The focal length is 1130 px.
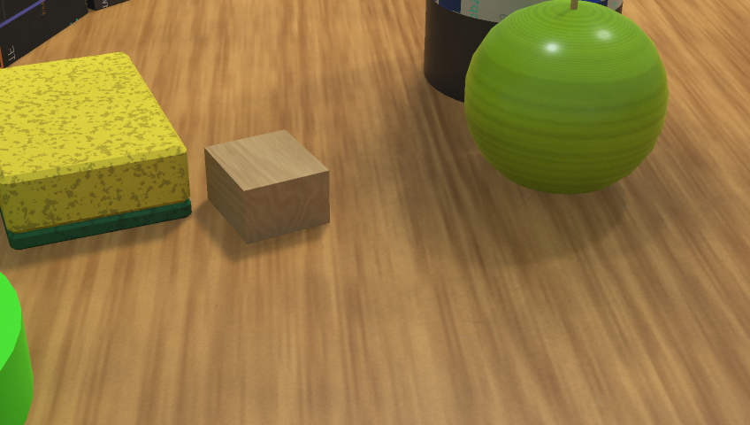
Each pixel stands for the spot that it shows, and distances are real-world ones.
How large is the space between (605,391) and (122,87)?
0.224 m

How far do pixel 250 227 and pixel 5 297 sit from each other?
3.75 inches

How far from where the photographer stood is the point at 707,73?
53.3cm

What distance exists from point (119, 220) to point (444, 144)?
0.454 ft

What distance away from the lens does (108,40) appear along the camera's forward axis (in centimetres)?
56.0

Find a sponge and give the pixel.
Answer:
[86,151]

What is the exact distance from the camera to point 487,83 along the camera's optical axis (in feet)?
1.317

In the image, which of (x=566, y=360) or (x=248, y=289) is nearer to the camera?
(x=566, y=360)

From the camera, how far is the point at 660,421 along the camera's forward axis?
316 mm

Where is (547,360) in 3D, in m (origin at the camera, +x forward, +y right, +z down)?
(0.340, 0.052, 0.044)

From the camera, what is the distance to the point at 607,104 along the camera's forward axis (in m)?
0.386

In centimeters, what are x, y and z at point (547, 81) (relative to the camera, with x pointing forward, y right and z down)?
(38.7, 5.9, -4.5)

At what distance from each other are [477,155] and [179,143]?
12.4cm

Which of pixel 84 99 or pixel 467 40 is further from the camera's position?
pixel 467 40

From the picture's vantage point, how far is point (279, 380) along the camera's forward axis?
1.083 feet

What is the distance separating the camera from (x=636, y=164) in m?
0.409

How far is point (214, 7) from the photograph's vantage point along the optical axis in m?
0.603

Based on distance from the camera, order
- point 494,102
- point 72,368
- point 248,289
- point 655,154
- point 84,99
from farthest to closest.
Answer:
point 655,154, point 84,99, point 494,102, point 248,289, point 72,368
